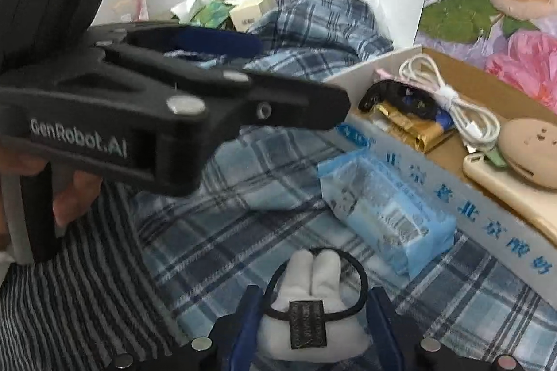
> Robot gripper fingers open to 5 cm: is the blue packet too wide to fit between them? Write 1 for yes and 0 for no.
0
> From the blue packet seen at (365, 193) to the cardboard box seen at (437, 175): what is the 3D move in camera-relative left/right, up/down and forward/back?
right: 4 cm, up: 1 cm, back: 0 cm
